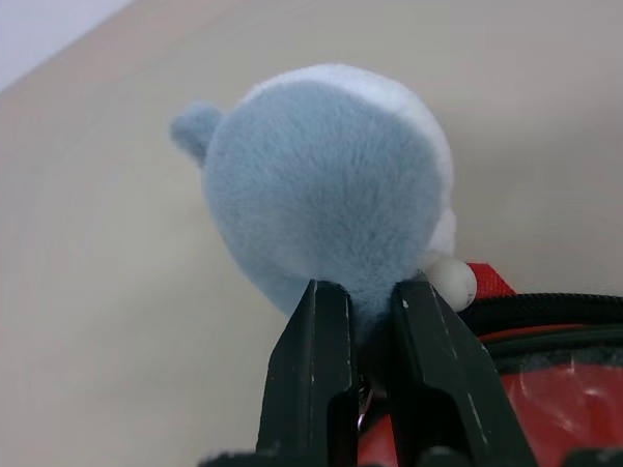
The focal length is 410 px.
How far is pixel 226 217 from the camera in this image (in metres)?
0.09

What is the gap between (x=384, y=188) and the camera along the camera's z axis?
3.01 inches

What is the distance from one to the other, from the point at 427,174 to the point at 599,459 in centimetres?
4.9

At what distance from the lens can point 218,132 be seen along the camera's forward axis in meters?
0.09

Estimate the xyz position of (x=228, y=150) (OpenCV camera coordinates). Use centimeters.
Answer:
(-1.7, -1.7, 8.4)

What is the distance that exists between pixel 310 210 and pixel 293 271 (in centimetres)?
1.4

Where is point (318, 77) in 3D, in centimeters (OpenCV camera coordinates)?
(0.1, -3.1, 8.1)

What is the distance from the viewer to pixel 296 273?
3.31 inches

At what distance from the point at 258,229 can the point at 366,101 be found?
33mm

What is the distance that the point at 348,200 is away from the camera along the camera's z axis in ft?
0.25

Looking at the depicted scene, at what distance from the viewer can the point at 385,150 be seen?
0.250 ft

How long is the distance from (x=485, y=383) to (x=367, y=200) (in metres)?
0.04

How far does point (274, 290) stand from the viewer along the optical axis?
0.295 ft

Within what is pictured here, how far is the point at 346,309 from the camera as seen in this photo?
7.2 cm

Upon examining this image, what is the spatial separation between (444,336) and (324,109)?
46 mm

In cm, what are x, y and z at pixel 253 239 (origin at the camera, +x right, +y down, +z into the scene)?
(-1.2, 0.1, 8.6)

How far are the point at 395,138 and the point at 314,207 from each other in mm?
20

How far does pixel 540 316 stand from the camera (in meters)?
0.12
